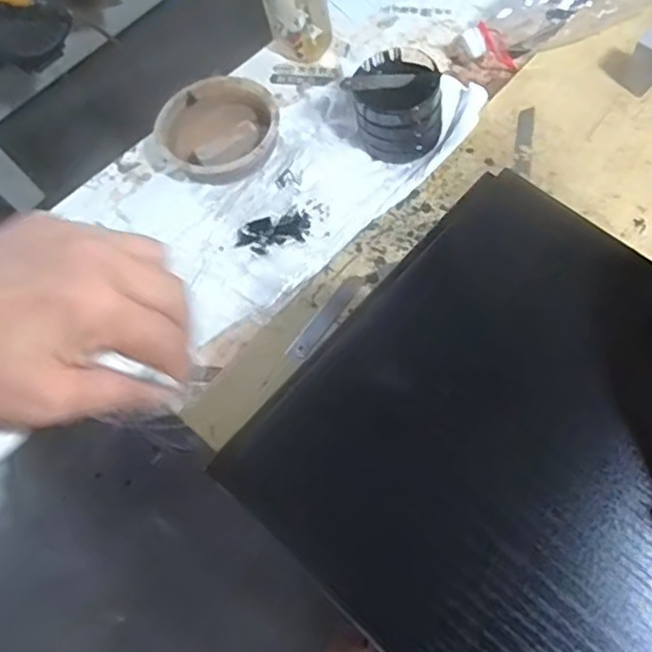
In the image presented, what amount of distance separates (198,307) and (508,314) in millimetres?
415

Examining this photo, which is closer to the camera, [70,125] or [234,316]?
[234,316]

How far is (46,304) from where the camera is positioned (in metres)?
0.274

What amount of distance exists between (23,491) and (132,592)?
1.101ft

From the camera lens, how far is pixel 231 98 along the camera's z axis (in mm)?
757

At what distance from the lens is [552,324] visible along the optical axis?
1.015 feet

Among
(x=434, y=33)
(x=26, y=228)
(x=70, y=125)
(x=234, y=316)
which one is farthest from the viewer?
(x=70, y=125)

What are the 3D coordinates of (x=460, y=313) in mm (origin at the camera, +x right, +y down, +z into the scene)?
(66, -6, 316)

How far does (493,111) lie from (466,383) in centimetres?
48.7

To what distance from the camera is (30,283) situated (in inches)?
10.90

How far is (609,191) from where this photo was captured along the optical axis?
0.634 meters

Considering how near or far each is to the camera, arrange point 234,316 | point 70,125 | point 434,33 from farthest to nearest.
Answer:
point 70,125 → point 434,33 → point 234,316

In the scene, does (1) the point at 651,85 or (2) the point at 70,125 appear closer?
(1) the point at 651,85

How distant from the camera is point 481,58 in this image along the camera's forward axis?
0.741 metres

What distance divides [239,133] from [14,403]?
503mm

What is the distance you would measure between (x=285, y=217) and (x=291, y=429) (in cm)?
42.2

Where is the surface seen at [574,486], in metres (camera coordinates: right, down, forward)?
(0.109, 0.070, 0.285)

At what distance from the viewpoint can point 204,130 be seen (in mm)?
757

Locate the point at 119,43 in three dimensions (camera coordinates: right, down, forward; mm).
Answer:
(-602, -844, 1978)

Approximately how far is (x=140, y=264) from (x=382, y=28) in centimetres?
62.0

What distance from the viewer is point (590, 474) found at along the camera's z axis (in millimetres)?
285

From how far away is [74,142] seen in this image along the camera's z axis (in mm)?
2101

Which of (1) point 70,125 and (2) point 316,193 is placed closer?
(2) point 316,193
